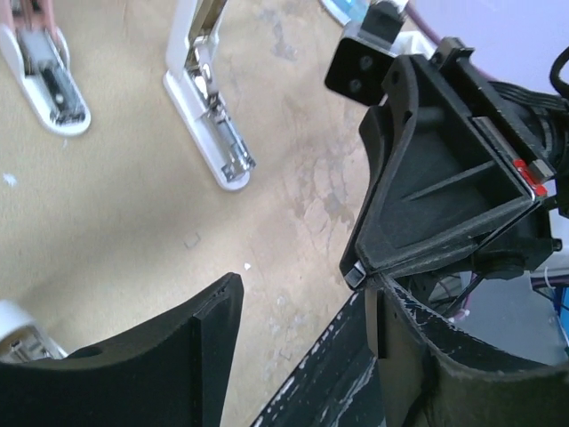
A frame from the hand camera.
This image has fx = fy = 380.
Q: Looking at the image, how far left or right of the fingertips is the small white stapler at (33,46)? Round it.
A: 17 centimeters to the left, roughly.
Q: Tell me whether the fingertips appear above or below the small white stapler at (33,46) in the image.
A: In the image, the fingertips are below the small white stapler at (33,46).
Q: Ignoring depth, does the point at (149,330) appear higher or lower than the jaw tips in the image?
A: In the image, the point at (149,330) appears lower than the jaw tips.
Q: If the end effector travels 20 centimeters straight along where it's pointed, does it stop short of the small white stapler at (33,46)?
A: No.
